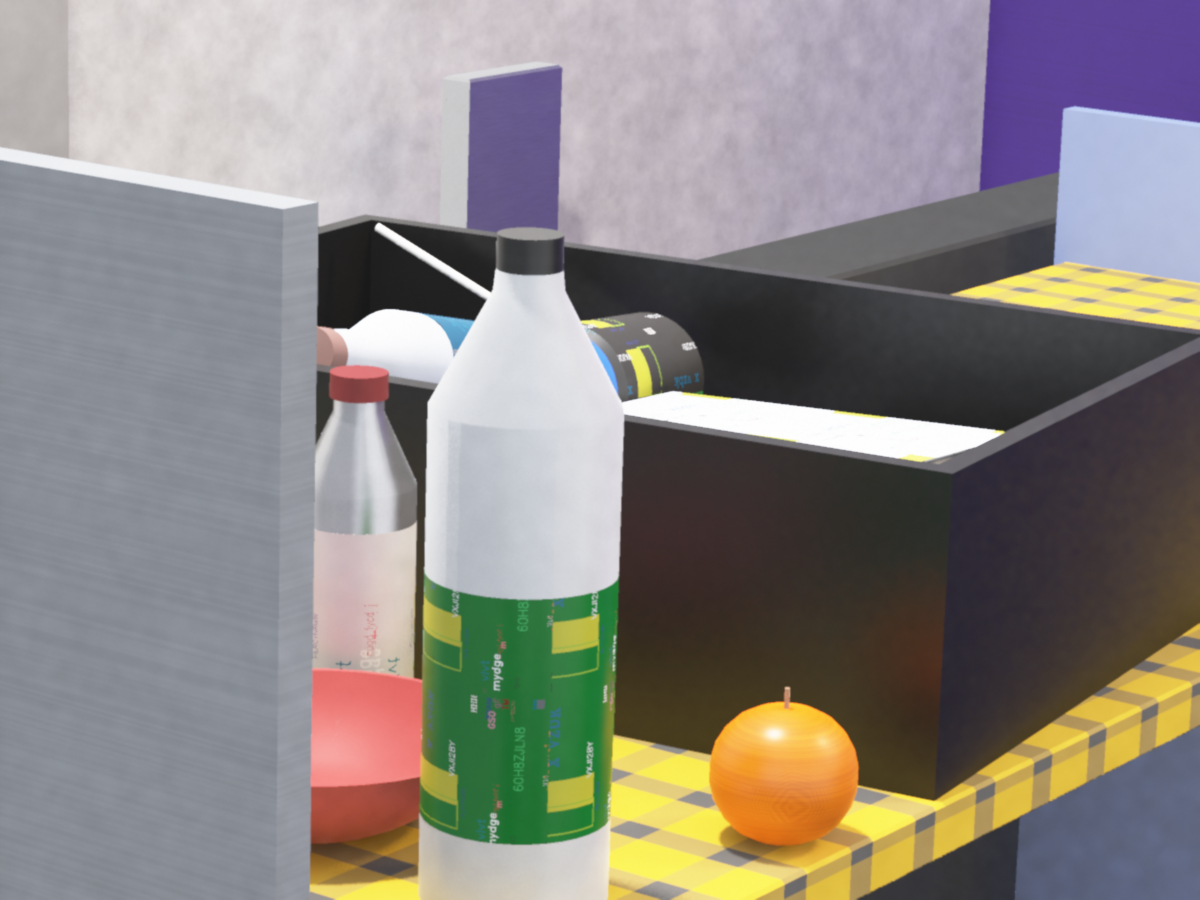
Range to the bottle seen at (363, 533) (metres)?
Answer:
Estimated at 1.90 metres.
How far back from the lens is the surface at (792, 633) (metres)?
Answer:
The surface at (792, 633) sits about 1.90 metres away.
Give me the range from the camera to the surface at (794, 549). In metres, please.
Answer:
Roughly 1.89 metres.
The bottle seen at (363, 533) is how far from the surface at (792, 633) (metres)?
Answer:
About 0.22 metres, straight-line.
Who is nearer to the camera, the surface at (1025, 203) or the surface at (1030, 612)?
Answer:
Looks like the surface at (1030, 612).
